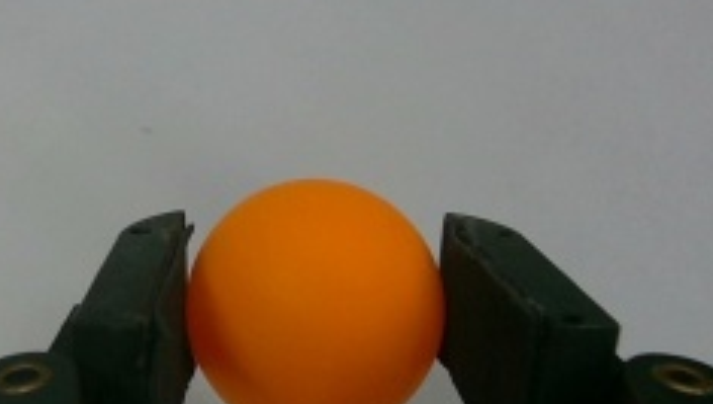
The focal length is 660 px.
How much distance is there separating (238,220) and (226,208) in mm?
101

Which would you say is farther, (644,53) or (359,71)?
(644,53)

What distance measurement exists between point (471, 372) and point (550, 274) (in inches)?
0.66

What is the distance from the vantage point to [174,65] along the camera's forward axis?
205 millimetres

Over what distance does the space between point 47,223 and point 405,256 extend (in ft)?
0.394

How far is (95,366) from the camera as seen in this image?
67mm

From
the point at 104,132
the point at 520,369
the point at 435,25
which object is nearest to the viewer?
the point at 520,369

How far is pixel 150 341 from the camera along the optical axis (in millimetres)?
68

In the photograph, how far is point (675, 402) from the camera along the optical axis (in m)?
0.068

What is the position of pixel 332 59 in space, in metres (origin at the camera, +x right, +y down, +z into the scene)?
(-0.009, -0.047, 0.223)

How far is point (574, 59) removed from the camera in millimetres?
253

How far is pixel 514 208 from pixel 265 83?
87 millimetres

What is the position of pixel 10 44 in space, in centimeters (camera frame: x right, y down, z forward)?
(-10.7, -4.9, 19.3)

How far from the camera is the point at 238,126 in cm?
20.0

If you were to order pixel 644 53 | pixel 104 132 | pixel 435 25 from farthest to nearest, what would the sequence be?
pixel 644 53 > pixel 435 25 > pixel 104 132

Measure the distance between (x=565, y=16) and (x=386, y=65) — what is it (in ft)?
0.264

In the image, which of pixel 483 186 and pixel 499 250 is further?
pixel 483 186

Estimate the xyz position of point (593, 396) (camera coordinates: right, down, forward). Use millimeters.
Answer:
(25, 21, 75)

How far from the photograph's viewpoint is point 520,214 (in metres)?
0.211

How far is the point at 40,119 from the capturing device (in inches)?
7.20

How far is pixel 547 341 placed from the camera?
2.86 inches

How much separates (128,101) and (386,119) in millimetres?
81
